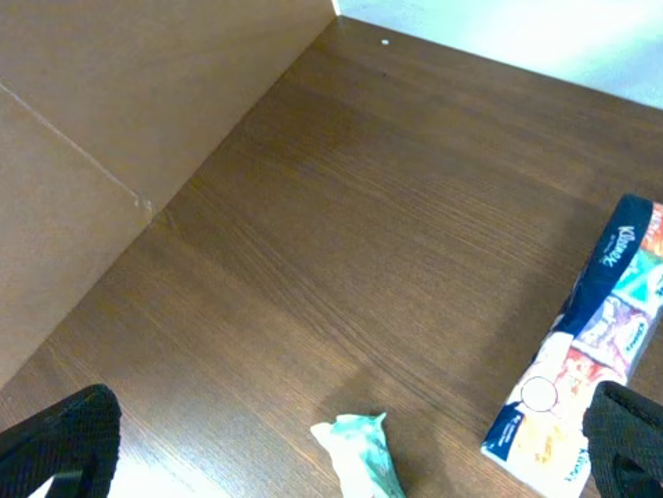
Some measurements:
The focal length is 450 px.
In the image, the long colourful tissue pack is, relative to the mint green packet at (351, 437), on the right.
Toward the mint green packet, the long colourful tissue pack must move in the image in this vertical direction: down.
